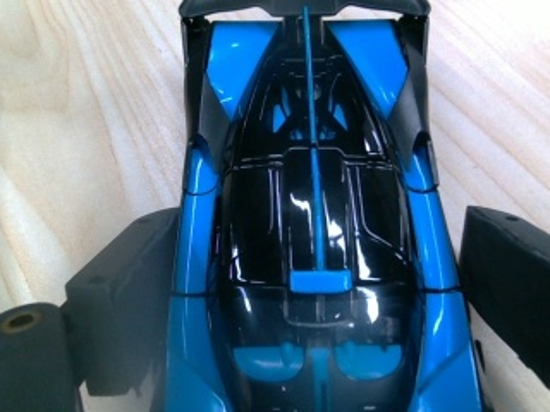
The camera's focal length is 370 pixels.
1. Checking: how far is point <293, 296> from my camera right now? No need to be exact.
~7 centimetres
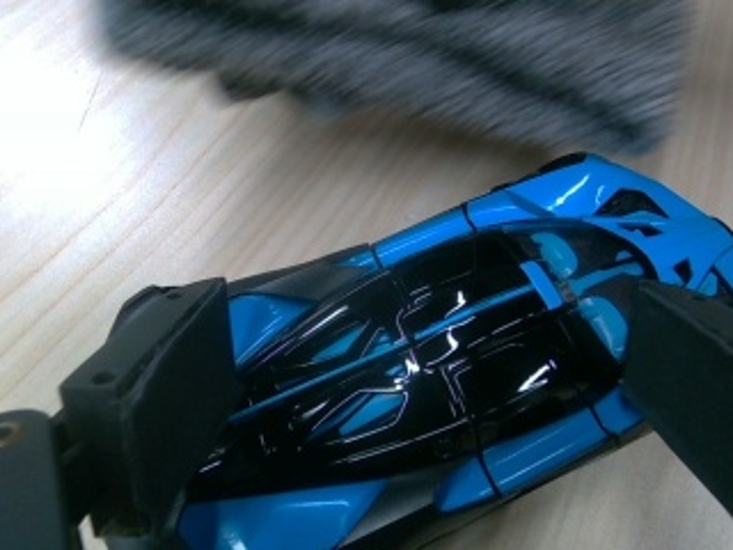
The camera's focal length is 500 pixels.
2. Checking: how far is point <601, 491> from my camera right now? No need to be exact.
~11 centimetres
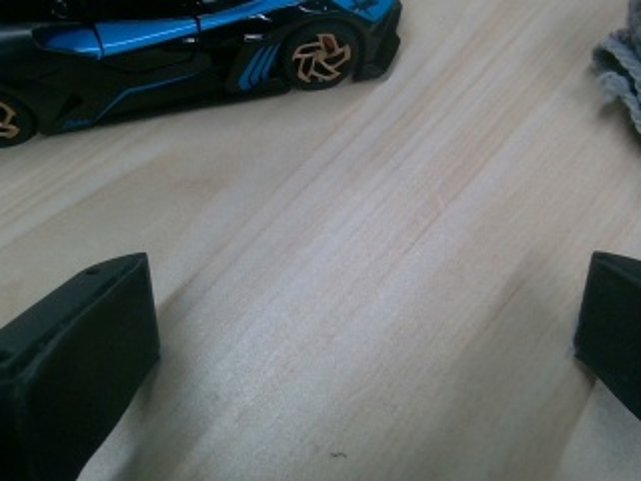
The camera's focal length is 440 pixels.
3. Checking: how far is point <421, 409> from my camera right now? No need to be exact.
~9 centimetres
